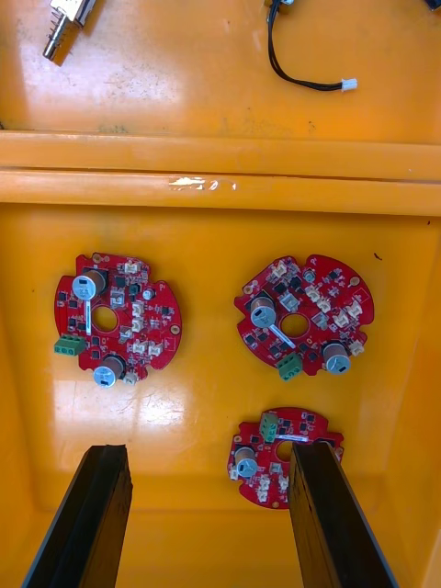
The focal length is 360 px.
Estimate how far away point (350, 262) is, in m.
0.25
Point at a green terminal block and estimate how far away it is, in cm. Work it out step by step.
Position in the image: (289, 366)
Opposite edges: (279, 373), (302, 359)
Span in the image = √((302 − 279)² + (373 − 359)²) = 27 px
Physical span ≈ 1.9 cm
Distance from the camera = focal length × physical span ÷ span in the image = 360 × 1.9 ÷ 27 = 25.3 cm
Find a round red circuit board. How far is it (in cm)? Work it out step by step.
Position in the image: (147, 323)
Opposite edges: (55, 297), (180, 334)
Span in the image = √((180 − 55)² + (334 − 297)²) = 130 px
Physical span ≈ 9.0 cm
Distance from the camera = focal length × physical span ÷ span in the image = 360 × 9.0 ÷ 130 = 24.9 cm
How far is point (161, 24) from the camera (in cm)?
20.0
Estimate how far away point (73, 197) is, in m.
0.17
